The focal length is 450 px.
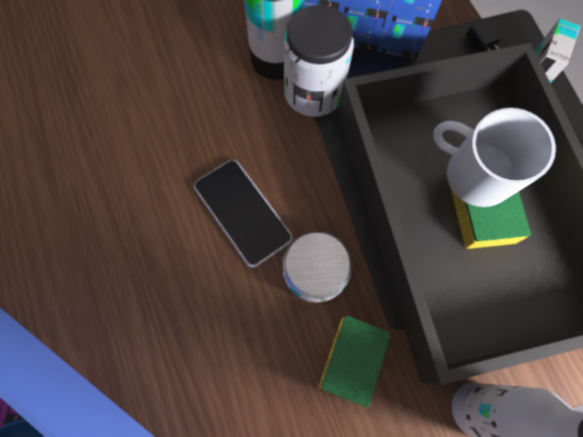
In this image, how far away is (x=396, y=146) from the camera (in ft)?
2.060

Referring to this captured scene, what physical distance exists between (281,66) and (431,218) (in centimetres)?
29.7

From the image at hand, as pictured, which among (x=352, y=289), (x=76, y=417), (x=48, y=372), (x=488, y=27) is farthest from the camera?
(x=488, y=27)

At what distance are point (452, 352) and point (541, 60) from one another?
398 millimetres

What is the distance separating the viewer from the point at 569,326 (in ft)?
1.811

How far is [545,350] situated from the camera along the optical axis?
18.62 inches

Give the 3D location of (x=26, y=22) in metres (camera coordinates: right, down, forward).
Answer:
(-0.410, -0.304, 0.692)

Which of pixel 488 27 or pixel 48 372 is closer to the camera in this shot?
pixel 48 372

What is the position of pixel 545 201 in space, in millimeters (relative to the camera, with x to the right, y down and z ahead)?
(343, -23, 604)

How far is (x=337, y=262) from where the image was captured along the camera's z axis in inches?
21.34

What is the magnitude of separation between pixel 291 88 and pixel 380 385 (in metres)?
0.393

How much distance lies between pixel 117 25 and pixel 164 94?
5.87 inches

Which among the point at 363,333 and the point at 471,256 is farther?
the point at 471,256

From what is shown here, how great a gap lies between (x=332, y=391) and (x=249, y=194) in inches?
10.52

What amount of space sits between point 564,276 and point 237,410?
1.448 ft

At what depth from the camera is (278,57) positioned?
0.616 meters

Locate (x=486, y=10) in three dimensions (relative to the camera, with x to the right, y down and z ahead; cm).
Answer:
(69.8, -74.3, 159.6)

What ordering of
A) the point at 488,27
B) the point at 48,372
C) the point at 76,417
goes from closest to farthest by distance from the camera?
the point at 76,417 → the point at 48,372 → the point at 488,27

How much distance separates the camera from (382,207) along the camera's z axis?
53.2cm

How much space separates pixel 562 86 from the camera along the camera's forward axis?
0.666 metres

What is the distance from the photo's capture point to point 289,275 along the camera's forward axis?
1.759 ft

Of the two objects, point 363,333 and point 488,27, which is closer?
point 363,333

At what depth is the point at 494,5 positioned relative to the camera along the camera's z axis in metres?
1.603
